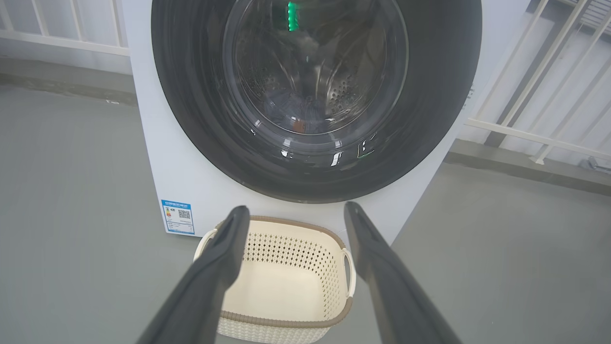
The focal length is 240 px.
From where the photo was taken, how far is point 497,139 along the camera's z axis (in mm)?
1489

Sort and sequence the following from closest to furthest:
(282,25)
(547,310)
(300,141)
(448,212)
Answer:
1. (282,25)
2. (300,141)
3. (547,310)
4. (448,212)

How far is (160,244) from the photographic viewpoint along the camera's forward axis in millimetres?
572

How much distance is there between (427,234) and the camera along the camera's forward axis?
0.785 m

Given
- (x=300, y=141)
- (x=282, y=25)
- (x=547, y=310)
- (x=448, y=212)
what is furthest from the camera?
(x=448, y=212)

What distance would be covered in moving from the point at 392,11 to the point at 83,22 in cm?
127.3

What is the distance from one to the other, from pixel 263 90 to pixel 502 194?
1279 mm

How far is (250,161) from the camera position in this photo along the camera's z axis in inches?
16.88

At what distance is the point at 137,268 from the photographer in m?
0.511

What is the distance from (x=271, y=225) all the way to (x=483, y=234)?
78.4cm

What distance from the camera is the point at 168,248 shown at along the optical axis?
0.565 meters

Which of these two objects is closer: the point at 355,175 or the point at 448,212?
the point at 355,175

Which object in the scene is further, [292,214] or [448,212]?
[448,212]

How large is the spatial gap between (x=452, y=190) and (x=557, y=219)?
0.492m

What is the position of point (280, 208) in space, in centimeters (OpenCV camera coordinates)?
(-5.5, 8.2, 52.8)

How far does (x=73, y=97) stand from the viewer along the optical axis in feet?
3.464

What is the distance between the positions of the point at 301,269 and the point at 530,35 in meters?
1.491

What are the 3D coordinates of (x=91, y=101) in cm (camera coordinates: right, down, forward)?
(-100.6, -33.2, 106.8)

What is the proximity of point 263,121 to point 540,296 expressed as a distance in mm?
901

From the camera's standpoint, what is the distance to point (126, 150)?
0.845 metres

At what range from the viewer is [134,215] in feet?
2.044

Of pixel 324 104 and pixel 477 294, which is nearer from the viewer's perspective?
pixel 324 104

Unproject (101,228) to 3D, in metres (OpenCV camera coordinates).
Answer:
(-0.503, 0.141, 0.570)
